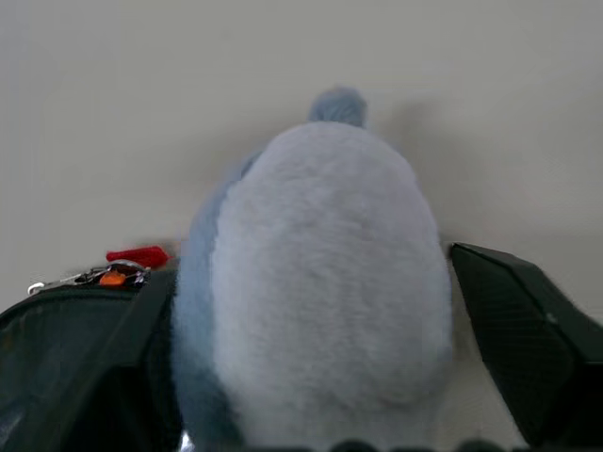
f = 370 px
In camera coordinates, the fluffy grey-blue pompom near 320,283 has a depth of 0.07 metres.
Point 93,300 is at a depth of 0.12 metres.
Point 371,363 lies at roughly 0.07 metres from the camera.
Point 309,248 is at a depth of 0.07 metres.
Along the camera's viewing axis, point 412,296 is 0.07 metres out.
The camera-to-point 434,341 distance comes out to 0.07 metres.
